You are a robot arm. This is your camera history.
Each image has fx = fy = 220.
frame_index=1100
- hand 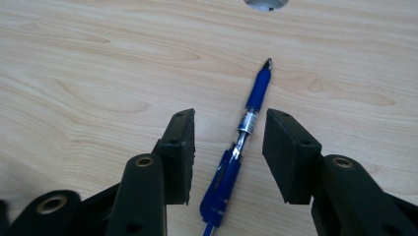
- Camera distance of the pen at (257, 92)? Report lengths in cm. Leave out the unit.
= 16.9
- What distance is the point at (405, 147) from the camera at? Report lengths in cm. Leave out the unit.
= 15.0
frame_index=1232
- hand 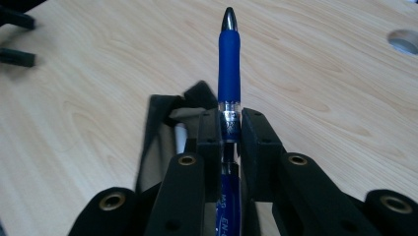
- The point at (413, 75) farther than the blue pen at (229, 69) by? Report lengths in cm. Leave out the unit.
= 16.4
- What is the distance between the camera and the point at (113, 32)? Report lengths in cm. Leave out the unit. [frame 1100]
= 22.4
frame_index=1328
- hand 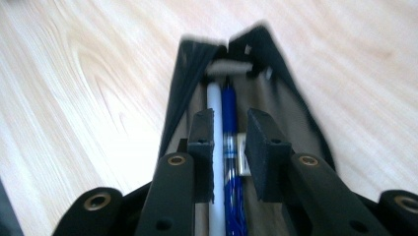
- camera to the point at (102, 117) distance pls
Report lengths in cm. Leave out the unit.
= 20.5
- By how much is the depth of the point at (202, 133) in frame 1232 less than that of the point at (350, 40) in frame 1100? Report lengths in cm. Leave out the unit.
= 11.4
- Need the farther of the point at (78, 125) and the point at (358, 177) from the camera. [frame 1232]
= point at (78, 125)
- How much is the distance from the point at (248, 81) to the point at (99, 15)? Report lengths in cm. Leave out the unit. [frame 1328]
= 18.2
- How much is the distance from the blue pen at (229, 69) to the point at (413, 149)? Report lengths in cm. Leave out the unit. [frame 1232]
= 25.1
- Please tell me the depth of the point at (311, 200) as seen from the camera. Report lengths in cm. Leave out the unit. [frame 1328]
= 5.5
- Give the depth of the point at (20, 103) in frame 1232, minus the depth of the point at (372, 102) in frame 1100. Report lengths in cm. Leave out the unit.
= 14.0
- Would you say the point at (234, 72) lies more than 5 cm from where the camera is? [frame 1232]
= yep
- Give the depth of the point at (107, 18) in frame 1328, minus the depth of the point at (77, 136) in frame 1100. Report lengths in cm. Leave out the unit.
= 6.3
